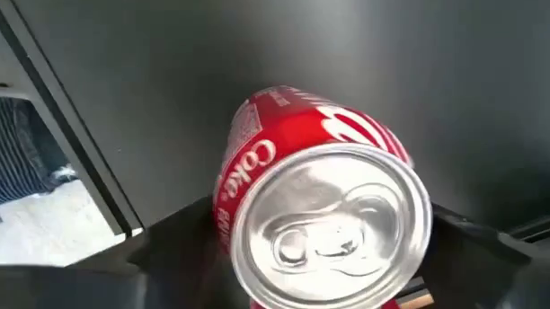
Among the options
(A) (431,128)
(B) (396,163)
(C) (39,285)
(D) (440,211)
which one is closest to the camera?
(C) (39,285)

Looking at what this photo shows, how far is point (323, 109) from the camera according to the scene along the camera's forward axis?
7.6 centimetres

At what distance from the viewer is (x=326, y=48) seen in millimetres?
179

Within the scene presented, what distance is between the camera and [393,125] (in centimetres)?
19.8

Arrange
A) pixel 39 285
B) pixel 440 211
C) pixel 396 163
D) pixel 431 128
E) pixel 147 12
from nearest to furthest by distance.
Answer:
pixel 39 285 → pixel 396 163 → pixel 440 211 → pixel 147 12 → pixel 431 128

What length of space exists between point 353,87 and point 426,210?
0.131 metres

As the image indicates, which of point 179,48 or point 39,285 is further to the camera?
point 179,48

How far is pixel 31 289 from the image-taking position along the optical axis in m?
0.037

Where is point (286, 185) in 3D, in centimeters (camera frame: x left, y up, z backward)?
(-0.3, -0.7, -7.0)

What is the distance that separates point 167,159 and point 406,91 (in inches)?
6.41

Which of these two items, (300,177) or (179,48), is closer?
(300,177)

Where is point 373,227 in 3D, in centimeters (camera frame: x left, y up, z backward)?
(-2.5, -1.9, -7.4)

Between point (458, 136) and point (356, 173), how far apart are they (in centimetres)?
17.7

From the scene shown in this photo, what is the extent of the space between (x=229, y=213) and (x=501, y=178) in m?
0.234

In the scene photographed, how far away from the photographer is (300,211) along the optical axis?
72mm

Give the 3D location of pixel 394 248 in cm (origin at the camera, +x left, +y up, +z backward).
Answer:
(-3.1, -2.5, -7.5)

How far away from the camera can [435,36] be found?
0.183 metres

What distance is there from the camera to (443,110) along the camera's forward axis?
19.8 centimetres

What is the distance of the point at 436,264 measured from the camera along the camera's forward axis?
0.271 feet

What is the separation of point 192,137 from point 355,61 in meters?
0.113

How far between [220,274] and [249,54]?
0.157 m

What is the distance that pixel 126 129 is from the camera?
18.3 centimetres

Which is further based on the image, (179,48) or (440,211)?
(179,48)
